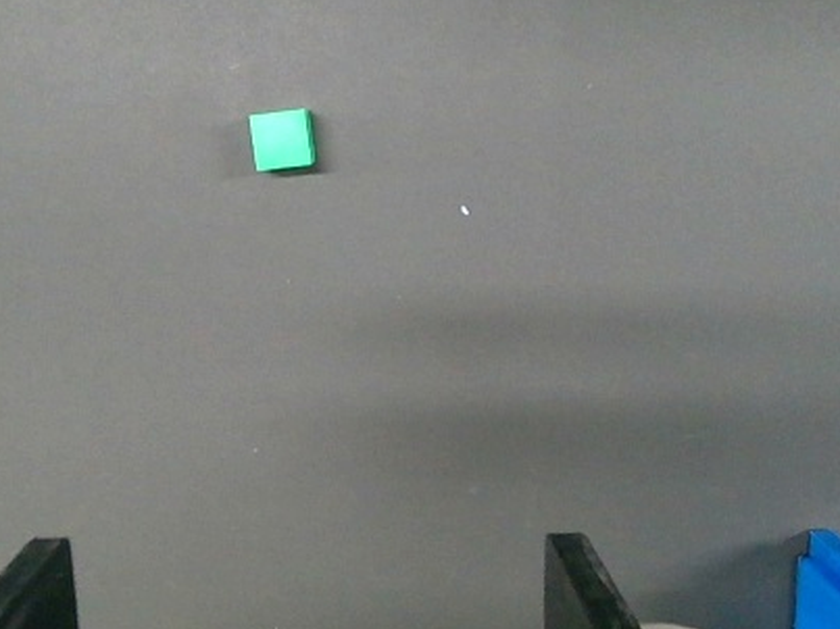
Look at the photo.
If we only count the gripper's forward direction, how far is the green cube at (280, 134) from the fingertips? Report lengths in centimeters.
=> Measured along the approach axis, the fingertips are short of the green cube at (280, 134) by 35.8cm.
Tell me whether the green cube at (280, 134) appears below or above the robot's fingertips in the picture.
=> The green cube at (280, 134) appears above the robot's fingertips in the picture.
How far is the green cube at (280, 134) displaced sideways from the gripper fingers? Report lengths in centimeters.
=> The arm's lateral step to align the jaws with the green cube at (280, 134) is 4.2cm to the left.
